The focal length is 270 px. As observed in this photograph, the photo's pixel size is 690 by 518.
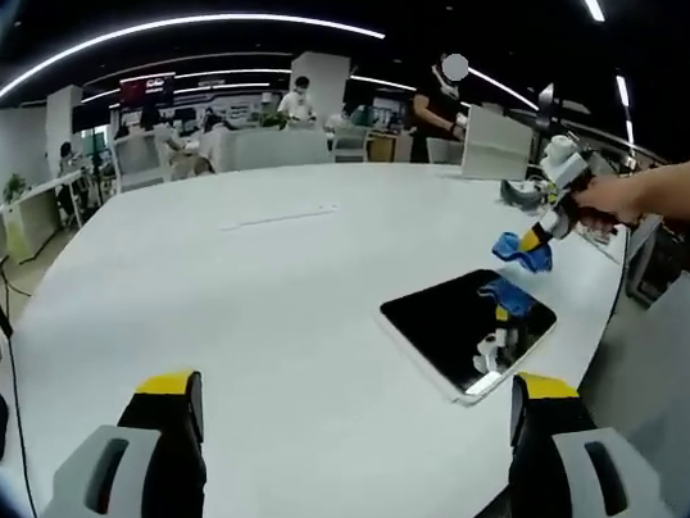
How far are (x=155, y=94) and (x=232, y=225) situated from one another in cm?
255.8

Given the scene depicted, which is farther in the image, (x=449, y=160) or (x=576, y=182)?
(x=449, y=160)

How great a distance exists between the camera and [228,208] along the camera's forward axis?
2.242 feet

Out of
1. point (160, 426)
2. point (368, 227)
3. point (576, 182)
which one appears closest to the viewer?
point (160, 426)

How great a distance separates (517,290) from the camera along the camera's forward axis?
0.375 meters

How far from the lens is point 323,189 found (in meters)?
0.848

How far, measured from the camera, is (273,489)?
0.473ft

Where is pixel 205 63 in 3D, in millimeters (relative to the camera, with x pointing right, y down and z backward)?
(-2708, -3806, -3718)

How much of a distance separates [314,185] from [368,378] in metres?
0.747

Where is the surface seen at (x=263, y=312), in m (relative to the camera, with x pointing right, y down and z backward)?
(-0.104, 0.067, -0.332)

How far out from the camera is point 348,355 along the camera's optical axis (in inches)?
10.80

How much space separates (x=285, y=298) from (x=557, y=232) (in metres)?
0.412

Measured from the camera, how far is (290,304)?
1.141 feet

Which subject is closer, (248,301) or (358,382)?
(358,382)

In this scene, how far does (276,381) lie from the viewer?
0.241 meters

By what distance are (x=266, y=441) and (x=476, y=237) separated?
57.1 centimetres

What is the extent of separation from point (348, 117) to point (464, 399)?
4091mm

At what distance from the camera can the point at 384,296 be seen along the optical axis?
0.368 meters

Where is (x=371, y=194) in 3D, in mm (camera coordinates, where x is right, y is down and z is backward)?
(81, -201, -827)

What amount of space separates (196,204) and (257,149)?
1.785 feet

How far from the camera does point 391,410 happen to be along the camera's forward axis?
0.215 m

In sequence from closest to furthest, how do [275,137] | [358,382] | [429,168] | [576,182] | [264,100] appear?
[358,382] < [576,182] < [275,137] < [429,168] < [264,100]

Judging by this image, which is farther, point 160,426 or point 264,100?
point 264,100
